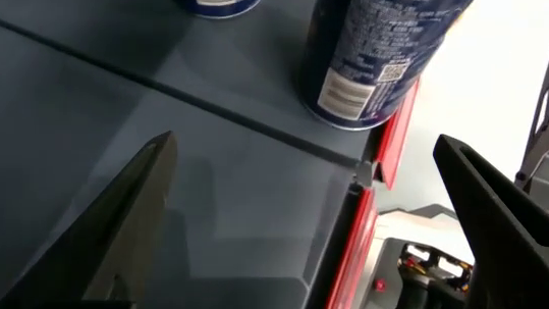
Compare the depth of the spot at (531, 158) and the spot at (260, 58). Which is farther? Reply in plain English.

Of the spot at (531, 158) and the spot at (260, 58), the camera is farther from the spot at (531, 158).

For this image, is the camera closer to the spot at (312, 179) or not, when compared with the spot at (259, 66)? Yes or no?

Yes.

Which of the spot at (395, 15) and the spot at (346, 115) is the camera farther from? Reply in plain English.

Of the spot at (395, 15) and the spot at (346, 115), the more remote from the camera is the spot at (346, 115).

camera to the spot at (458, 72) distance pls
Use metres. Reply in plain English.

Judging by eye, the spot at (458, 72) is 1.339 meters from the camera.

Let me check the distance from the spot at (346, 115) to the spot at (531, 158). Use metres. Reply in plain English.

As the crow flies, the spot at (346, 115) to the spot at (531, 158) is 0.353 meters.

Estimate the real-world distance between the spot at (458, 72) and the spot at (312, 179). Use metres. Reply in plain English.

The distance from the spot at (458, 72) to the spot at (312, 179) is 1.404 meters.

